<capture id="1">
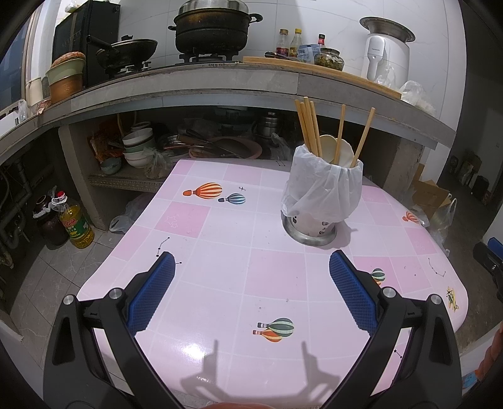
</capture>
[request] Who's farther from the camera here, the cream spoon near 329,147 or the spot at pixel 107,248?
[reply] It's the spot at pixel 107,248.
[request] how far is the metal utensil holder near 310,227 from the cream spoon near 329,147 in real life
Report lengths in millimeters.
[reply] That's roughly 152 mm.
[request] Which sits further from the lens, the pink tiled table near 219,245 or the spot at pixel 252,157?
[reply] The spot at pixel 252,157 lies farther out.
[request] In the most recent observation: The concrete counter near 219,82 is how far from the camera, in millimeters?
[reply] Depth: 399 mm.
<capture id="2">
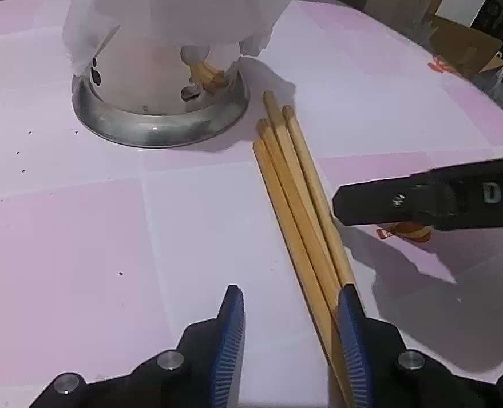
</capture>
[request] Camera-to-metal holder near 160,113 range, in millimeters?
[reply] I'd say 190 mm.
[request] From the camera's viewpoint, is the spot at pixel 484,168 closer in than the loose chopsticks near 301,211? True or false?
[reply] true
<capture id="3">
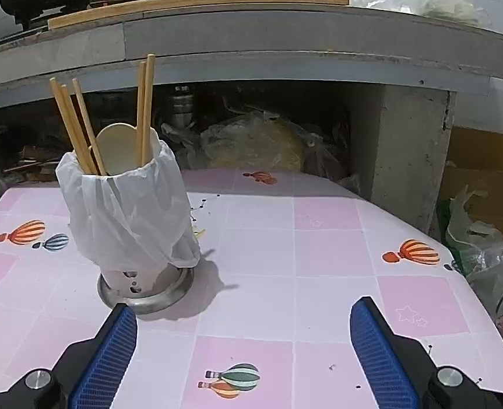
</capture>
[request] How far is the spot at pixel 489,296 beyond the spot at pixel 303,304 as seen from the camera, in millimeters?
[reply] The spot at pixel 489,296 sits 382 mm further back.
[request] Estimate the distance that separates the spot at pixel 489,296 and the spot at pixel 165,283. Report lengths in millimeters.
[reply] About 829 mm, straight-line.
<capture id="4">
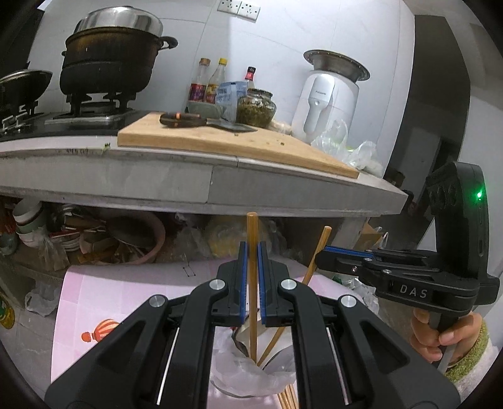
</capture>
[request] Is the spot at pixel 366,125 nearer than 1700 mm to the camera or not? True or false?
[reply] true
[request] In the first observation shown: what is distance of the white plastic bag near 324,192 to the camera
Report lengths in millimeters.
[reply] 282 mm from the camera.
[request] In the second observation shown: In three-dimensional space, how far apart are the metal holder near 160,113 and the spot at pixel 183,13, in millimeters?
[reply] Roughly 69 mm in a straight line.
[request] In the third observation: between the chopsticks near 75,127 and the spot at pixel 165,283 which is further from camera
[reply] The spot at pixel 165,283 is more distant.
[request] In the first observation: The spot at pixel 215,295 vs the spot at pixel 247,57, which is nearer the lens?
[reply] The closer one is the spot at pixel 215,295.
